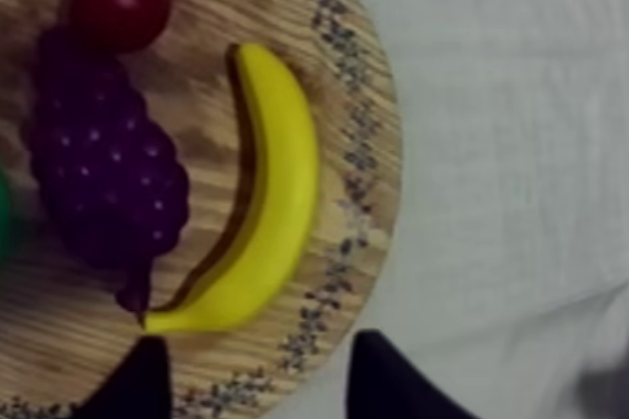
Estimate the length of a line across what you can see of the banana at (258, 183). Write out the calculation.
True span ~ 13.5 cm
Endpoints: (209, 330), (295, 77)
Span in the image = sqrt((295 - 209)**2 + (330 - 77)**2) = 267 px
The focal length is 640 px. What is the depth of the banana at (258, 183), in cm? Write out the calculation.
Distance from the camera = focal length * true span / span in the image = 640 * 13.5 / 267 = 32.4 cm
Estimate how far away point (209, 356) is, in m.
0.344
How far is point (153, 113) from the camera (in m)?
0.332
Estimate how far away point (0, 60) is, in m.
0.309
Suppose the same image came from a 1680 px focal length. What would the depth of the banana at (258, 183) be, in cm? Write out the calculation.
Distance from the camera = focal length * true span / span in the image = 1680 * 13.5 / 267 = 84.9 cm
